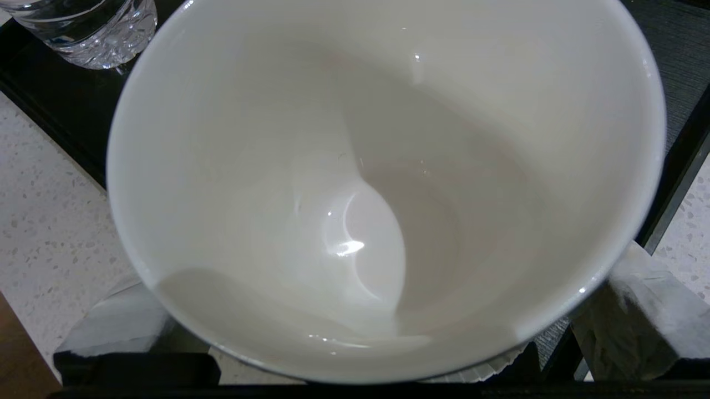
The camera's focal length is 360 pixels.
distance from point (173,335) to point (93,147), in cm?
approx. 19.0 cm
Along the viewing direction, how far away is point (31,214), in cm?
approx. 20.0 cm
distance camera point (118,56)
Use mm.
approx. 210 mm
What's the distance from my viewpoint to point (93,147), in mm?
approx. 204 mm
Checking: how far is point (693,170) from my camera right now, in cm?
approx. 13.4 cm
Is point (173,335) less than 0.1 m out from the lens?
yes
